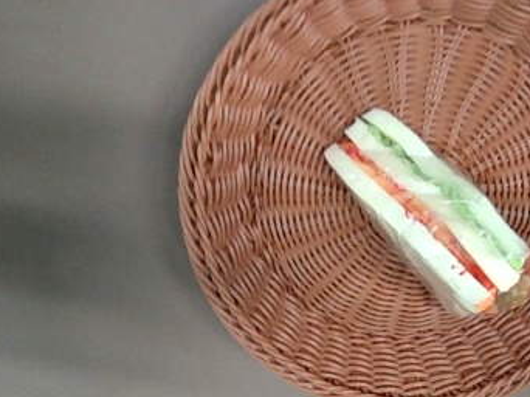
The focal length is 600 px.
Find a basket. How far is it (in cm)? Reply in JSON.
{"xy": [290, 278], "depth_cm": 43.1}
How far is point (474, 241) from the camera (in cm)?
31.9
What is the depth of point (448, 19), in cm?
36.9
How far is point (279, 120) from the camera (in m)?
0.394
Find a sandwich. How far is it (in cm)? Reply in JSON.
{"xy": [437, 213], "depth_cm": 33.4}
